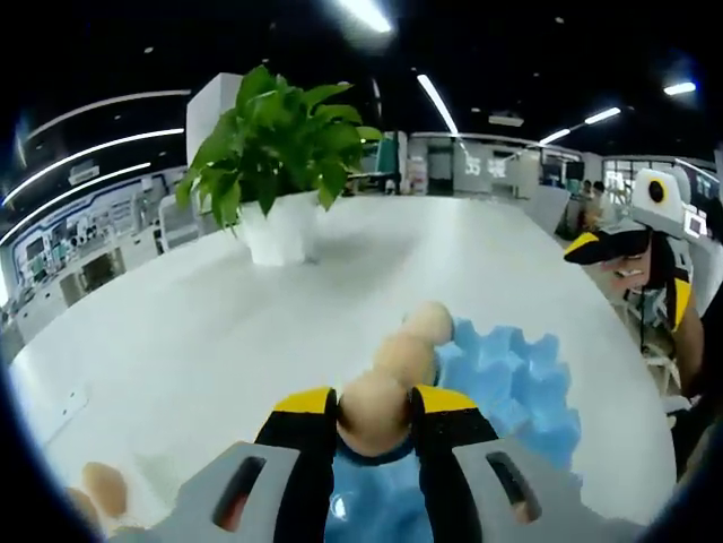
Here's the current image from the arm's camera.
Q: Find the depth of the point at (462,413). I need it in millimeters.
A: 72 millimeters
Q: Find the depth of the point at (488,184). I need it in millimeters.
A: 4849 millimeters
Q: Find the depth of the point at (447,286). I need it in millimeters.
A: 324 millimeters
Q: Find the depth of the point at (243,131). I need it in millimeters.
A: 241 millimeters
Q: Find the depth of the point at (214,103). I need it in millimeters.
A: 1915 millimeters
